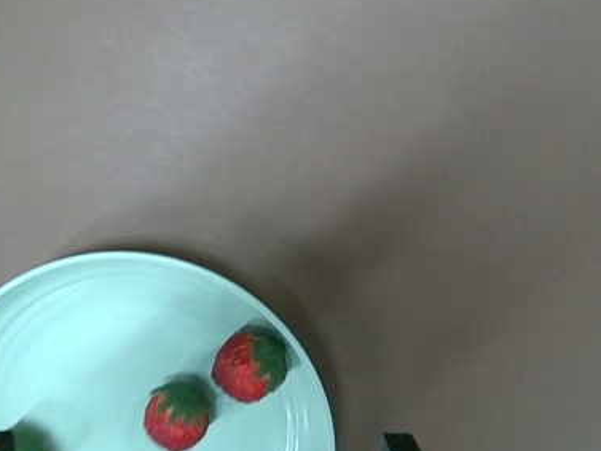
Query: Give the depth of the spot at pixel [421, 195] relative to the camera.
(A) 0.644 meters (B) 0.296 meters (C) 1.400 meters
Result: B
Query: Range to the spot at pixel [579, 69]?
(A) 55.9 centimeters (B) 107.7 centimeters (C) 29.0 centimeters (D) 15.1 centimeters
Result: C
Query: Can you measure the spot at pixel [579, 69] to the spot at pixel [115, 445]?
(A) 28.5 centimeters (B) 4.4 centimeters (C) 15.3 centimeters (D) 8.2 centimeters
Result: A
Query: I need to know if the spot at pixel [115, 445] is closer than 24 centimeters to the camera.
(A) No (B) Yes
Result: A
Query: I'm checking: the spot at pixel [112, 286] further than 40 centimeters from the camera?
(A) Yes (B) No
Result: B
